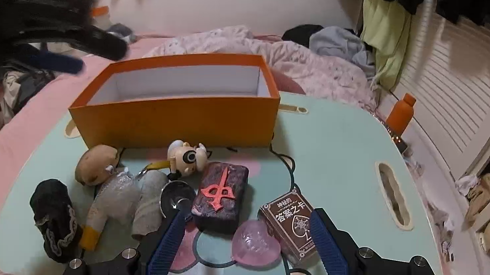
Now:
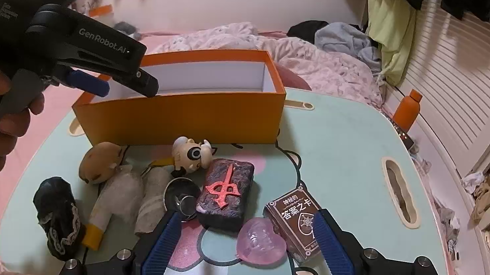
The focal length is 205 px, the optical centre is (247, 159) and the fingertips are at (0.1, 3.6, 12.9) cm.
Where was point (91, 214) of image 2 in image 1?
[88, 216]
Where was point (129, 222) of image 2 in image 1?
[126, 224]
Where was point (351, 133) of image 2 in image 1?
[344, 137]
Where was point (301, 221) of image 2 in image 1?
[295, 223]
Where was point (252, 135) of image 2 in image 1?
[246, 138]
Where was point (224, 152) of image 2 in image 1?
[219, 156]
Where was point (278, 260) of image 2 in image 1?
[273, 262]
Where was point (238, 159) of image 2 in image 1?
[232, 162]
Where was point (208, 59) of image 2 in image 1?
[203, 63]
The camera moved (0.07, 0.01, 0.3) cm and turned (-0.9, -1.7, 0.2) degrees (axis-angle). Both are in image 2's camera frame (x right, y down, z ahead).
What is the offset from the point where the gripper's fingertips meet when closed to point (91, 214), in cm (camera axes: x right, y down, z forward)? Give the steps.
Match in image 1: (88, 216)
Lens distortion: too large to triangulate
Depth ≈ 13.8 cm
Right of the camera ≈ -13.9 cm
Down from the camera ≈ 4.9 cm
From the fingertips = (right, down, depth) - fingertips = (-13.9, 4.9, 13.8) - (0.1, 3.6, 12.9) = (-14.0, 1.3, 0.9) cm
Between the fingers? no
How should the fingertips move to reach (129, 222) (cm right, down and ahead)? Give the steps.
Match in image 1: (126, 224)
Lens distortion: too large to triangulate
Depth ≈ 14.9 cm
Right of the camera ≈ -10.1 cm
Down from the camera ≈ 5.5 cm
From the fingertips = (right, down, depth) - fingertips = (-10.1, 5.5, 14.9) - (0.1, 3.6, 12.9) = (-10.2, 1.9, 2.0) cm
Between the fingers? no
